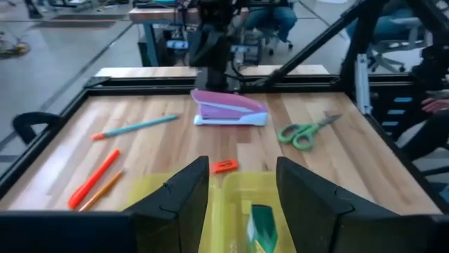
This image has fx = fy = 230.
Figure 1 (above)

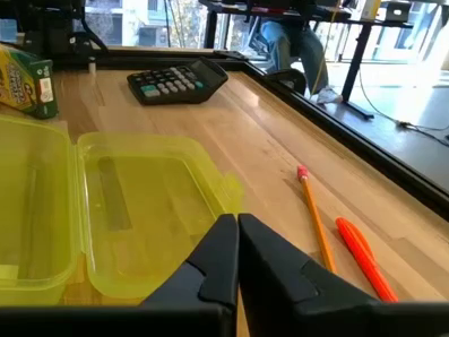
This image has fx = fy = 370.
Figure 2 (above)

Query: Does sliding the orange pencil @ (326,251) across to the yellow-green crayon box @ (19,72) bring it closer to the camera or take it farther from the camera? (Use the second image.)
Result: farther
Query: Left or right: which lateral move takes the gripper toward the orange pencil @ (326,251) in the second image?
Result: right
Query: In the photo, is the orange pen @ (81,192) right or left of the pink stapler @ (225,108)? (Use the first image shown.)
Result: left
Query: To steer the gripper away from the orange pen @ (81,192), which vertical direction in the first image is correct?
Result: up
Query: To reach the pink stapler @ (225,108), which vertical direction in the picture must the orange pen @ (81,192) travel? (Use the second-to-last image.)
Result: up
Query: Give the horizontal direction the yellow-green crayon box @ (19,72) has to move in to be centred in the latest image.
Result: right
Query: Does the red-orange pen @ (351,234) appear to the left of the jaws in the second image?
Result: no
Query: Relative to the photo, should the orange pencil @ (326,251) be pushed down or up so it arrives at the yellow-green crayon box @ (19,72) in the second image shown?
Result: up
